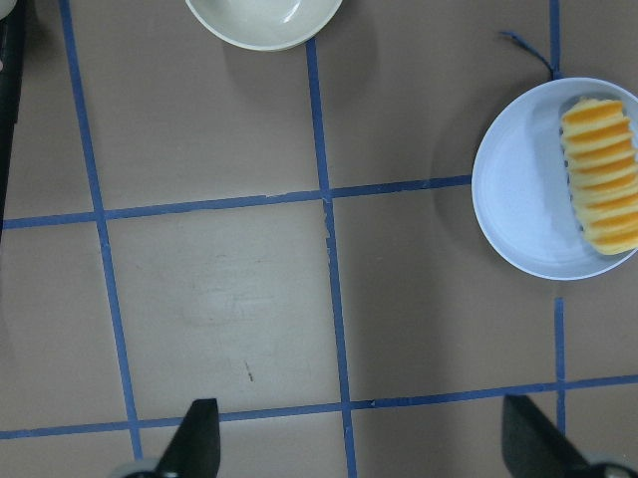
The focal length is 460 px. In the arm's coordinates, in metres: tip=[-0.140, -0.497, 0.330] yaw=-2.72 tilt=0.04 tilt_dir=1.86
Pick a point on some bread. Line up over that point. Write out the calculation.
Bread: pixel (604, 173)
Spot straight below the gripper: (334, 249)
Gap right in the image ≈ 0.258 m
Gap up in the image ≈ 0.078 m
Image right, in the arm's axes = (cos(yaw), sin(yaw)) = (cos(-2.72), sin(-2.72)) = (-0.912, -0.409)
Image up, in the arm's axes = (-sin(yaw), cos(yaw)) = (0.409, -0.912)
Move = gap right × image right + gap up × image up = 0.258 × (-0.912, -0.409) + 0.078 × (0.409, -0.912) = (-0.203, -0.177) m
Target = tip + move = (-0.140, -0.497) + (-0.203, -0.177) = (-0.343, -0.674) m
Length of the move = √((-0.203)² + (-0.177)²) = 0.269 m
Lined up already (within 0.02 m)? 0.269 ≥ 0.02, so no
